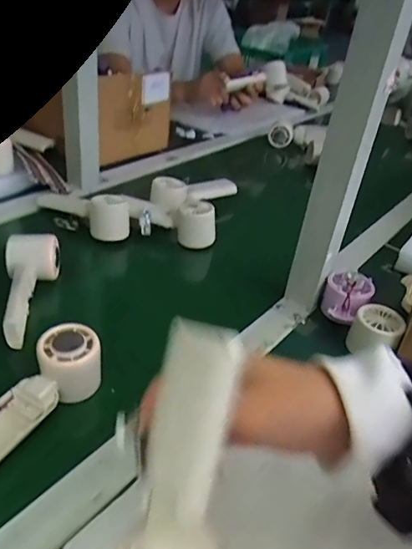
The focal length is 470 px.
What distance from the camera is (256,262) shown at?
1.338 meters

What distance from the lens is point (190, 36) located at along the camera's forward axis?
1331mm

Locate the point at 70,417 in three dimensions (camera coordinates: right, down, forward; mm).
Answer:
(-133, 141, 461)

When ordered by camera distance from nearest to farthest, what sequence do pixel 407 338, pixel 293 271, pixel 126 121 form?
pixel 407 338 < pixel 293 271 < pixel 126 121

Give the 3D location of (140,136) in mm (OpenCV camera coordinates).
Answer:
(-127, -268, 919)

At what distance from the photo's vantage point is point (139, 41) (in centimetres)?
127.1

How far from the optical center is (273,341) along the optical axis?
54.5cm

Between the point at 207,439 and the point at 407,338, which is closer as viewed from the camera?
the point at 207,439

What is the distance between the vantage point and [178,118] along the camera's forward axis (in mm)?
1146

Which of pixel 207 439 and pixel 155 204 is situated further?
pixel 155 204

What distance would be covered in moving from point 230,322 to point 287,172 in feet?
1.694

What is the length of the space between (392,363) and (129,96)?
719 mm

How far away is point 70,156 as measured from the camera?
2.544ft

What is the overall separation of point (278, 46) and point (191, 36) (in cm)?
66.1

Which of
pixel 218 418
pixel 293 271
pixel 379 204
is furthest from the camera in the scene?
pixel 379 204

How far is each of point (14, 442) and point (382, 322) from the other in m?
0.390

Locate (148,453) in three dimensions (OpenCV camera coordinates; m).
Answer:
(-0.032, 0.098, 0.258)

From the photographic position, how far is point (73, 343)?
1.425ft

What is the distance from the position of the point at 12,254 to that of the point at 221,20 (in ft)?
3.464

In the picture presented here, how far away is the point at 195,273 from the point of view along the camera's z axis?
2.397 ft

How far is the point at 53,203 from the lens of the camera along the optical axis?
727 mm

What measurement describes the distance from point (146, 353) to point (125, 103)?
451 millimetres
